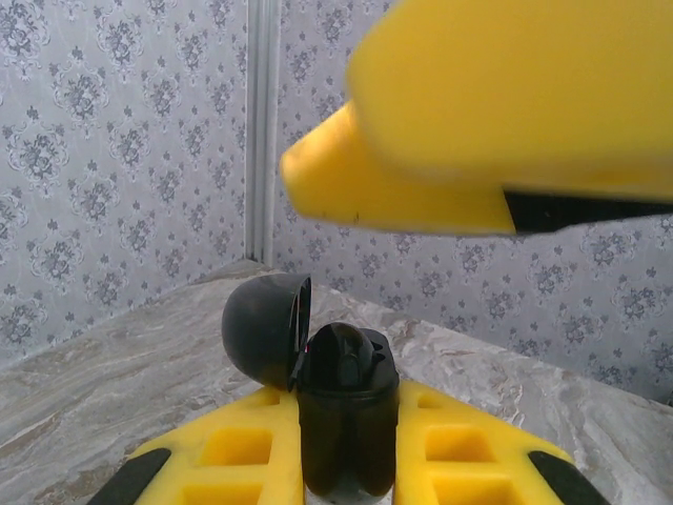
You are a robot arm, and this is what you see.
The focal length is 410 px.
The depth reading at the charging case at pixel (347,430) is 7.3 centimeters.
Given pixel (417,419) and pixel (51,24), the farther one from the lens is pixel (51,24).
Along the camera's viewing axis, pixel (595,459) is 43.1 centimeters out.
